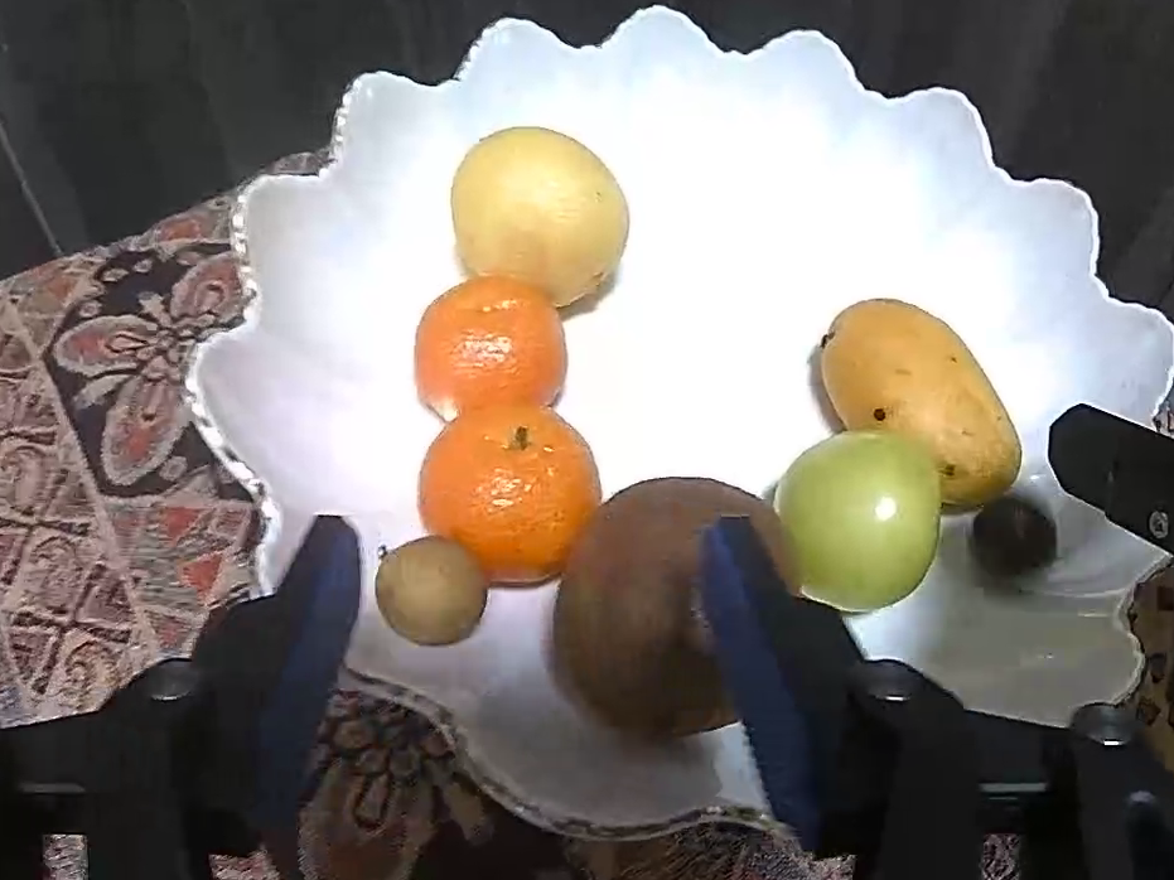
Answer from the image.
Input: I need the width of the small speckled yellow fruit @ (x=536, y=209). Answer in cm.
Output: 6
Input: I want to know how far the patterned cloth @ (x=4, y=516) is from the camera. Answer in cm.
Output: 21
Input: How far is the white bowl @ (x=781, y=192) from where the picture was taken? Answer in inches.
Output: 11
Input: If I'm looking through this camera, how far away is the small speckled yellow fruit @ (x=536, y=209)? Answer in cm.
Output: 23
